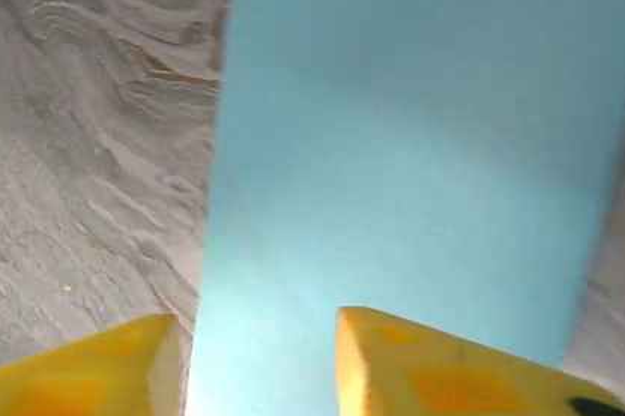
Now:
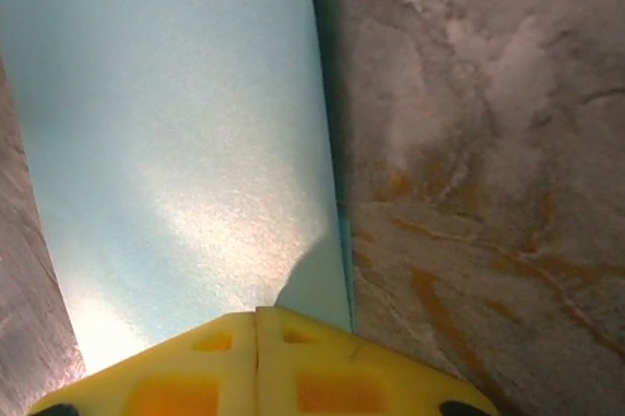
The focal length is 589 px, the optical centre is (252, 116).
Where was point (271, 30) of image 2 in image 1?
[565, 138]
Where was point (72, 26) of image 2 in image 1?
[341, 104]
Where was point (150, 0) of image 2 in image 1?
[452, 103]
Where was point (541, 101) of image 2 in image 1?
out of view
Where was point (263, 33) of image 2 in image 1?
[558, 139]
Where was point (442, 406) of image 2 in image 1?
on the gripper
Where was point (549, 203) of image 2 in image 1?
out of view
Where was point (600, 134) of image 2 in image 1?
out of view
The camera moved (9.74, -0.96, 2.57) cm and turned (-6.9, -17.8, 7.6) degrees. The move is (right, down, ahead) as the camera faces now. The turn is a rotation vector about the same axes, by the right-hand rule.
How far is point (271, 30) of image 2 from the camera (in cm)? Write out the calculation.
In image 1: (565, 138)
Lens distortion: small
Corrected for the turn = (565, 138) rotated by (6.9, 17.8, -7.6) degrees = (856, -5)
Shift in x = 856 − 271 = 585 px
Pixels from centre = 856 − 252 = 604 px
Depth = (focal length × move right − pixels from centre × move ahead) / shift = (589 × 9.74 − 604 × 2.57) / 585 = (5736.86 − 1552.28) / 585 = 4184.58 / 585 = 7.2 cm
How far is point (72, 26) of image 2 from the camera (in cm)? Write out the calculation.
In image 1: (341, 104)
Lens distortion: small
Corrected for the turn = (341, 104) rotated by (6.9, 17.8, -7.6) degrees = (538, 1)
Shift in x = 538 − 72 = 466 px
Pixels from centre = 538 − 252 = 286 px
Depth = (focal length × move right − pixels from centre × move ahead) / shift = (589 × 9.74 − 286 × 2.57) / 466 = (5736.86 − 735.02) / 466 = 5001.84 / 466 = 10.7 cm
